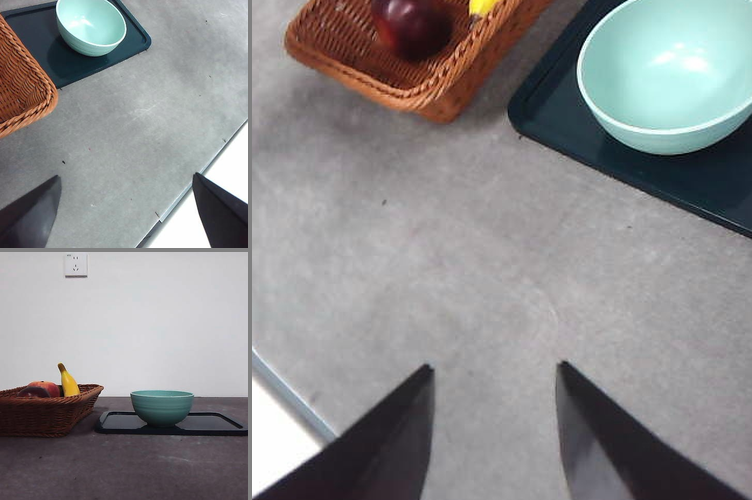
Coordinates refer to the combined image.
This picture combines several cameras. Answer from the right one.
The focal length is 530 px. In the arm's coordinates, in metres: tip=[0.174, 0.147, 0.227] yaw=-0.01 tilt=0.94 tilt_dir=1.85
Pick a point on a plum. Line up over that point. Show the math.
Plum: at (409, 14)
Spot straight below the gripper: (623, 484)
Error right in the picture ≈ -0.125 m
Error up in the picture ≈ 0.352 m
Picture right, in the arm's axes = (cos(yaw), sin(yaw)) = (cos(-0.01), sin(-0.01)) = (1.000, -0.010)
Picture up, in the arm's axes = (-sin(yaw), cos(yaw)) = (0.010, 1.000)
Move = error right × picture right + error up × picture up = -0.125 × (1.000, -0.010) + 0.352 × (0.010, 1.000) = (-0.121, 0.353) m
Target = tip + move = (0.174, 0.147) + (-0.121, 0.353) = (0.053, 0.500) m
Distance to move = √((-0.121)² + 0.353²) = 0.373 m
Already lined up (within 0.02 m)? 0.373 ≥ 0.02, so no
